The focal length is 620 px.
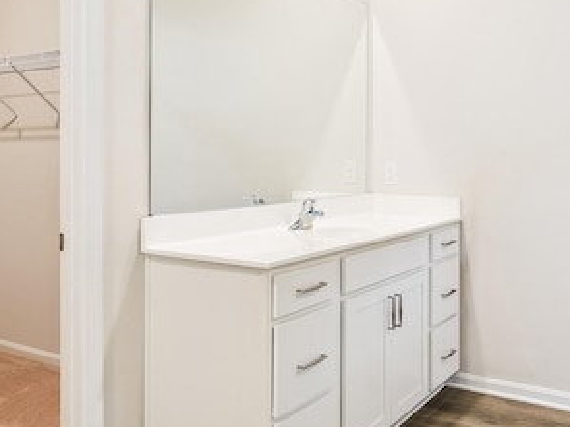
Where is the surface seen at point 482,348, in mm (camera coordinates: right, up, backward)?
(1000, -681, -3094)

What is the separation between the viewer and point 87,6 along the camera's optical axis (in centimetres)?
198

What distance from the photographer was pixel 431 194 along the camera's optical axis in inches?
125

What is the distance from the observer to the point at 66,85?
202cm

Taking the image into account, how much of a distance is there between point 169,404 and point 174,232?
1.87ft

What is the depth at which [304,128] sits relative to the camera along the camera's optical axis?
10.1 feet

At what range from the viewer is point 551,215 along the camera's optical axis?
9.21 ft

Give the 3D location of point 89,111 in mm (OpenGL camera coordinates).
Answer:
(-593, 325, -2022)

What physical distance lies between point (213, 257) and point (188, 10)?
0.98 metres

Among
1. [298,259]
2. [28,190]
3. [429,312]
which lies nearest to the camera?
[298,259]

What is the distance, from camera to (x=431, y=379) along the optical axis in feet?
9.22

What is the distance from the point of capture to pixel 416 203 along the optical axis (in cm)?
321

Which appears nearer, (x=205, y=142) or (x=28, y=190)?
(x=205, y=142)

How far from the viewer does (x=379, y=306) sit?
7.88 feet

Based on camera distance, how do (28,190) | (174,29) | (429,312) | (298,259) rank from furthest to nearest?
1. (28,190)
2. (429,312)
3. (174,29)
4. (298,259)

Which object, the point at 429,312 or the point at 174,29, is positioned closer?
the point at 174,29

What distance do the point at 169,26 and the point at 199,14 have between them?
0.62 feet

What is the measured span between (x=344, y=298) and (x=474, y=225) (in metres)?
1.14

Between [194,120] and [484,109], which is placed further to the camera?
[484,109]

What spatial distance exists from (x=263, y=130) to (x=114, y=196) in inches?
35.1

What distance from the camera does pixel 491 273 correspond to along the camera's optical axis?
3.02m

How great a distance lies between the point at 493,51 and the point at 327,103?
887mm

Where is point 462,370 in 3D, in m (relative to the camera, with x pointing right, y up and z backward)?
(0.92, -0.80, -3.17)
